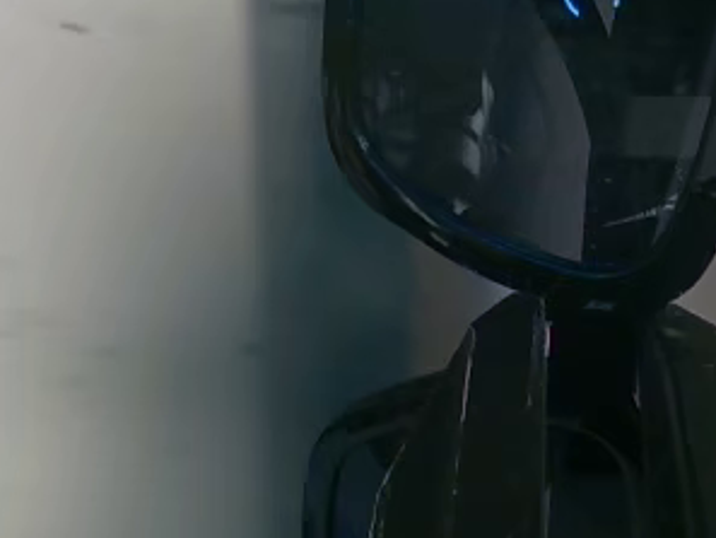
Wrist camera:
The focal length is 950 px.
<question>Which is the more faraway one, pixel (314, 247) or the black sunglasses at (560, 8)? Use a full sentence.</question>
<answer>In terms of distance to the camera, between pixel (314, 247) and the black sunglasses at (560, 8) the larger belongs to pixel (314, 247).</answer>
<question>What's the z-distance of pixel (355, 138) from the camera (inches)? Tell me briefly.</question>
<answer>Along the camera's viewing axis, pixel (355, 138) is 4.8 in out.</answer>
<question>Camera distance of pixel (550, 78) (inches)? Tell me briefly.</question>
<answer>The range from the camera to pixel (550, 78) is 4.5 in.</answer>
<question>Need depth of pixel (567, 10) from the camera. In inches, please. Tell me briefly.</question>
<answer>Pixel (567, 10) lies at roughly 4.4 in from the camera.</answer>
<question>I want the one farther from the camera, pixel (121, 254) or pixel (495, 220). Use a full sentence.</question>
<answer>Of pixel (121, 254) and pixel (495, 220), the one sitting further away is pixel (121, 254).</answer>
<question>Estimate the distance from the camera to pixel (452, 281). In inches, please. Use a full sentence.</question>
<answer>From where the picture was taken, pixel (452, 281) is about 7.4 in away.</answer>
